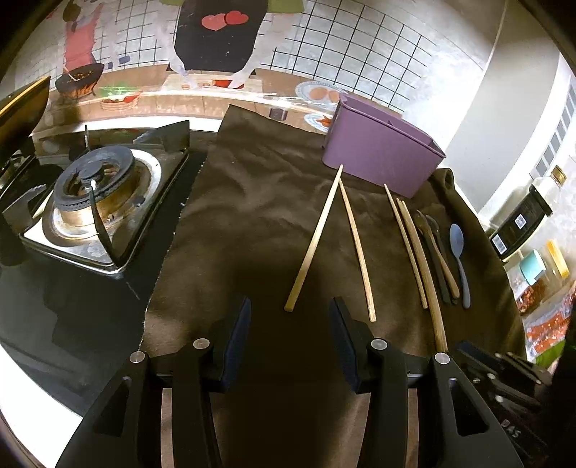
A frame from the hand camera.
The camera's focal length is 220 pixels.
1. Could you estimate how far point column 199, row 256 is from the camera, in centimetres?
17.4cm.
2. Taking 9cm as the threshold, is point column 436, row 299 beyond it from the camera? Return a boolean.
true
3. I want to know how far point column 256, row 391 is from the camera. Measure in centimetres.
Somewhere near 12.3cm.
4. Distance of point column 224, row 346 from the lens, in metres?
0.077m from the camera.
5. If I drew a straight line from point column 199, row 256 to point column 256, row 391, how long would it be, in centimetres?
Approximately 11.5cm.
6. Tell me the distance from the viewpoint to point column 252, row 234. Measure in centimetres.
20.7cm or so.
